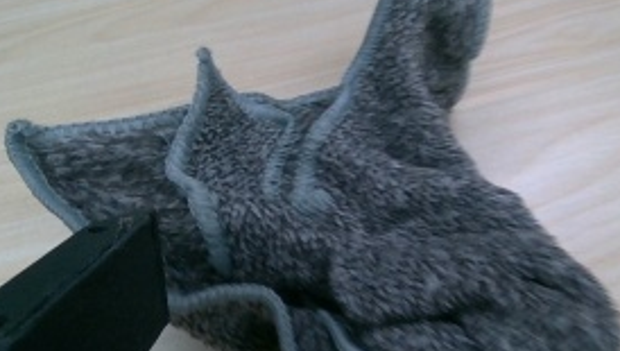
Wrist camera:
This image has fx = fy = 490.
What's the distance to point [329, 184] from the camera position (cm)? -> 14.6 cm
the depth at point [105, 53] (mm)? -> 246 mm
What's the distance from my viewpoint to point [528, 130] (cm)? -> 20.0 cm
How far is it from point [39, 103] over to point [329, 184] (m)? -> 0.156 m
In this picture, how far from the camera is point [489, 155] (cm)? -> 19.5 cm
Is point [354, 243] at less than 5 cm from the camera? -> No
